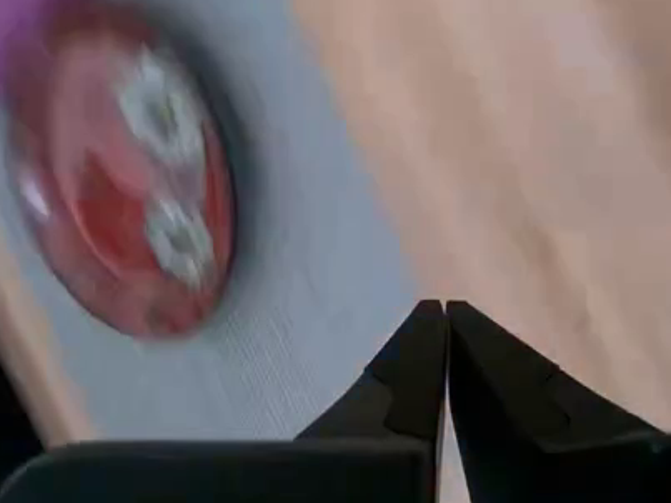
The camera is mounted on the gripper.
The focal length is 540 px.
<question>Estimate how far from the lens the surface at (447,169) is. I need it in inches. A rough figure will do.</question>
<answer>9in</answer>
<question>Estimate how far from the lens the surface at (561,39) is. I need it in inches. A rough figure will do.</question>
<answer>8in</answer>
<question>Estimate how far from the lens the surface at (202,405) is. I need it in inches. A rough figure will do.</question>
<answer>16in</answer>
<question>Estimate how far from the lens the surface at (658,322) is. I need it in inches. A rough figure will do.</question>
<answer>8in</answer>
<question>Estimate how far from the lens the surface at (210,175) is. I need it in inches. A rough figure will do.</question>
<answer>12in</answer>
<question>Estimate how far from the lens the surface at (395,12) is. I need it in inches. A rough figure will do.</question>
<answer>9in</answer>
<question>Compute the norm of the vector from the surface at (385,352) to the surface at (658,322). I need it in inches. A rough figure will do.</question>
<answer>7in</answer>
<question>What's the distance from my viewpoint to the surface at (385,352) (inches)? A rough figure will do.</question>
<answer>3in</answer>
